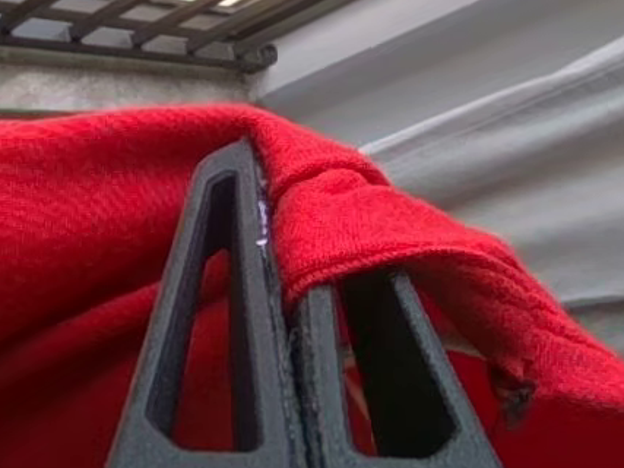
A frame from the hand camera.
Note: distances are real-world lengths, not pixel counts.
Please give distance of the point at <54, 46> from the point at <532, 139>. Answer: 73.8 cm.
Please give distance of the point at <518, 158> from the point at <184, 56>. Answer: 80.1 cm.
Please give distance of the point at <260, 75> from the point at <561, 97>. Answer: 89.7 cm.
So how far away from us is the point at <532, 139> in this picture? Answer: 96.1 cm.
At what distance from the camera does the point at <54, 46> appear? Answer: 136.0 cm.
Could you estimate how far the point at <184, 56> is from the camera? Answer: 161.4 cm.
